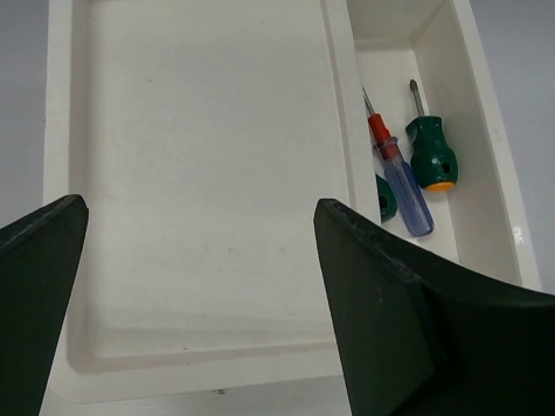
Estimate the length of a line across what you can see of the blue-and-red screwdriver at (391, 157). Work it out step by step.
Real span ~ 12.4 cm
Opposite edges: (364, 90), (424, 235)
Span in pixels = sqrt((424 - 364)**2 + (235 - 90)**2) = 157 px
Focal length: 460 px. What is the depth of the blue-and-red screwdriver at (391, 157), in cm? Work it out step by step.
Depth = focal length * real span / span in pixels = 460 * 12.4 / 157 = 36.3 cm
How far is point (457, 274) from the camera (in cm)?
8.3
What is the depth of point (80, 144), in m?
0.277
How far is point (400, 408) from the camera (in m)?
0.082
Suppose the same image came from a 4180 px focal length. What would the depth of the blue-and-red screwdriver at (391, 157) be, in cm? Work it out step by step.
Depth = focal length * real span / span in pixels = 4180 * 12.4 / 157 = 330.1 cm
